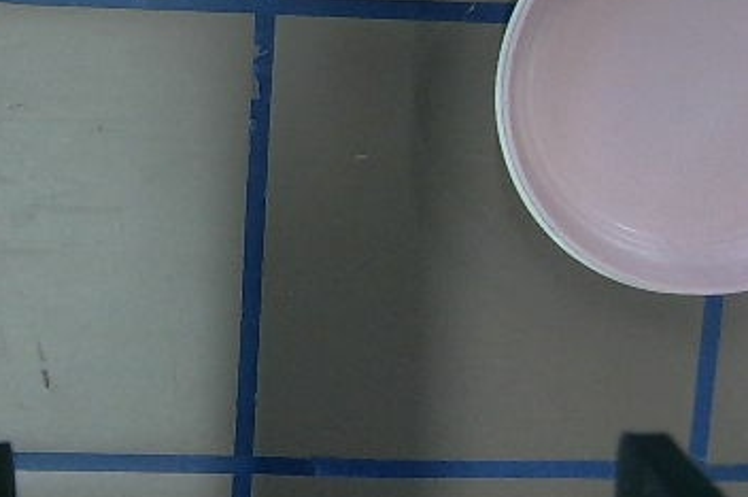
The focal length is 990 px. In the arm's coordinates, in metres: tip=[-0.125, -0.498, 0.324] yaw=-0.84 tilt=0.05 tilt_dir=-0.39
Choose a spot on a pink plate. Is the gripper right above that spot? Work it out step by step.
Pink plate: pixel (702, 73)
Going straight down, the gripper lands at: (233, 162)
Gap right in the image ~ 0.234 m
Gap up in the image ~ 0.040 m
Image right, in the arm's axes = (cos(yaw), sin(yaw)) = (cos(-0.84), sin(-0.84)) = (0.667, -0.745)
Image up, in the arm's axes = (-sin(yaw), cos(yaw)) = (0.745, 0.667)
Move = gap right * image right + gap up * image up = 0.234 * (0.667, -0.745) + 0.040 * (0.745, 0.667) = (0.186, -0.148) m
New position = tip + move = (-0.125, -0.498) + (0.186, -0.148) = (0.061, -0.646) m
Length of the move = sqrt(0.186**2 + (-0.148)**2) = 0.238 m
Lined up (within 0.02 m)? 0.238 >= 0.02, so no
